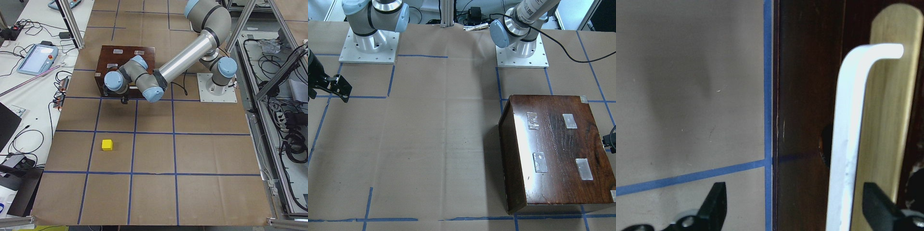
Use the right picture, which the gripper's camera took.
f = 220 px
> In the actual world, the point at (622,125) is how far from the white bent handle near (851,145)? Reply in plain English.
Straight-line distance, the point at (622,125) to the white bent handle near (851,145): 21.7 centimeters.
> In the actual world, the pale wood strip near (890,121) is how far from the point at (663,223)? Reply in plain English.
Straight-line distance, the pale wood strip near (890,121) to the point at (663,223): 26.6 centimeters.
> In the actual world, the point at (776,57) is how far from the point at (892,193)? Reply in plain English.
Straight-line distance, the point at (776,57) to the point at (892,193): 17.8 centimeters.
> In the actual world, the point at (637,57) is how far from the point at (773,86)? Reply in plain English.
Straight-line distance, the point at (637,57) to the point at (773,86): 14.3 centimeters.
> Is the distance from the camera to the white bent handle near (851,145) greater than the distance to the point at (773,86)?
no
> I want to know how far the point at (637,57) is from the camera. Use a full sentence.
Seen from the camera, the point at (637,57) lies at a depth of 21.5 centimeters.
